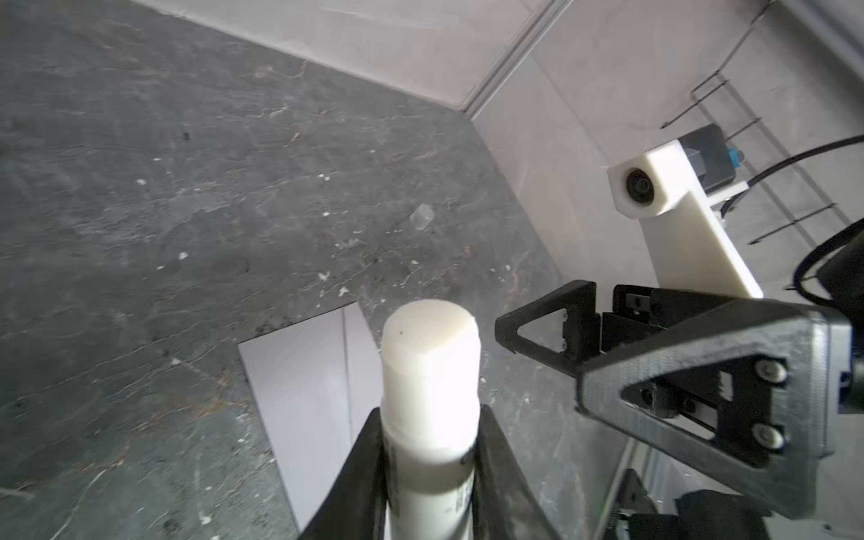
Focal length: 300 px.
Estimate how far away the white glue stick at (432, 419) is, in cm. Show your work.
Real size: about 2.2 cm
Edges: (381, 419), (478, 420)
Apparent size = sqrt((478 - 381)^2 + (420 - 419)^2) = 97 px
Depth = focal length * real size / apparent size = 300 * 2.2 / 97 = 6.8 cm
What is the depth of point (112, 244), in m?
0.217
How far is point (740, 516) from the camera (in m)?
0.301
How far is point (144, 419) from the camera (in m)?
0.187
